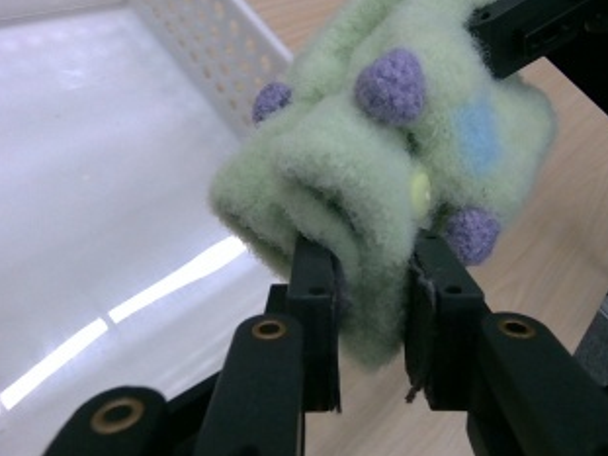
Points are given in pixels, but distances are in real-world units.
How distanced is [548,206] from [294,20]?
11.19 inches

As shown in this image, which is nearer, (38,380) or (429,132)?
(429,132)

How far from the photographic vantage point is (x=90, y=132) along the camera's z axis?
26.6cm

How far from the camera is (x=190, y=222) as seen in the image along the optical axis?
0.844 ft

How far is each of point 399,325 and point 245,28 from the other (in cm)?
20.8

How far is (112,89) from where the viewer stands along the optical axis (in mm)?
287

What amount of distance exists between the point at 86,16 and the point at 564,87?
19.54 inches

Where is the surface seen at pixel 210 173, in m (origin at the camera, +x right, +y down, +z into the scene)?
(-0.060, -0.035, 0.278)

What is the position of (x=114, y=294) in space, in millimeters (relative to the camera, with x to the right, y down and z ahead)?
(-97, 34, 224)

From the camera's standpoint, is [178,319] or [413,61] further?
[178,319]

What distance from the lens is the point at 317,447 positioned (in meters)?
0.22

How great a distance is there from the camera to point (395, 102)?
8.8 centimetres

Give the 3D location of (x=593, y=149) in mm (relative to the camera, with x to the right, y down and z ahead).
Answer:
(315, -85, 440)

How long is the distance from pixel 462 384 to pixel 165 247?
20.6 cm

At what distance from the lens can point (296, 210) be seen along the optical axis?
9.2 centimetres

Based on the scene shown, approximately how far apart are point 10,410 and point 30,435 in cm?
1.4

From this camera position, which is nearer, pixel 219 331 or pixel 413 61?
pixel 413 61

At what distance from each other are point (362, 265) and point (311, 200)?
17 mm

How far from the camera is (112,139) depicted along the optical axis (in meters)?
0.27

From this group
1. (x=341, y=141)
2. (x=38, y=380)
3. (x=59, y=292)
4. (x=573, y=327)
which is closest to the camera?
(x=341, y=141)

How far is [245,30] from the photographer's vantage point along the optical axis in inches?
9.49

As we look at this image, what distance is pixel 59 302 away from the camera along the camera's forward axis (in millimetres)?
215

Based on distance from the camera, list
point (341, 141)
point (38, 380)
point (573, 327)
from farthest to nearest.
point (573, 327) > point (38, 380) > point (341, 141)
